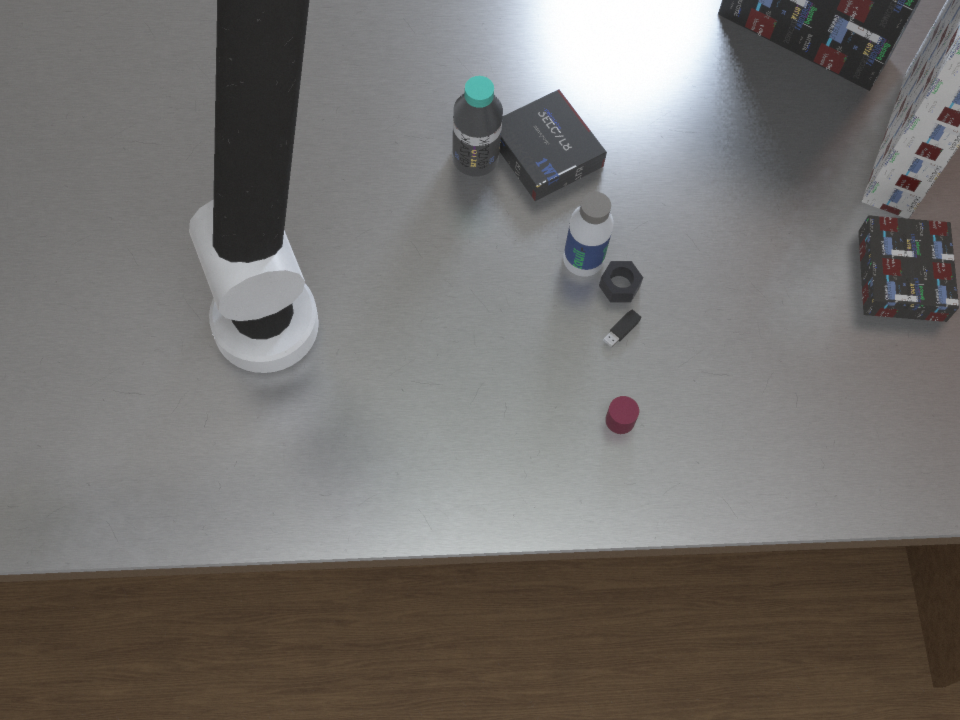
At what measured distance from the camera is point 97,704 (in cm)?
199.0

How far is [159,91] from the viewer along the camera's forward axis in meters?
1.37

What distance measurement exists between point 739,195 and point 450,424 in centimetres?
41.8

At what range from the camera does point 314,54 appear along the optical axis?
55.21 inches

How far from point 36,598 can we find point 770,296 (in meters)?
1.38

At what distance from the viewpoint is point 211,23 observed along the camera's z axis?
1415 mm

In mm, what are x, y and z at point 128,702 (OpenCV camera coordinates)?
(-574, 559, 1993)

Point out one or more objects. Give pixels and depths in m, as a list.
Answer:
- nut (625, 272): 1.288 m
- cylinder (622, 415): 1.203 m

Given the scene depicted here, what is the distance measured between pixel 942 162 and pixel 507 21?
51.7 cm

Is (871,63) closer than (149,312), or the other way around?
(149,312)

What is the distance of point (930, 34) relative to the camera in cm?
133.3

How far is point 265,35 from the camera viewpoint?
826 mm

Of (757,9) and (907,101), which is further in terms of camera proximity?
(757,9)

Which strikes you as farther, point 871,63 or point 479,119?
point 871,63

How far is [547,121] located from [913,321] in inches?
17.55

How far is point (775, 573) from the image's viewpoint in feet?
6.96

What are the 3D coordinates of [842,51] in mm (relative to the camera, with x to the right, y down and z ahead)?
(411, -350, 1383)

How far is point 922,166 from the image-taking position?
1257mm
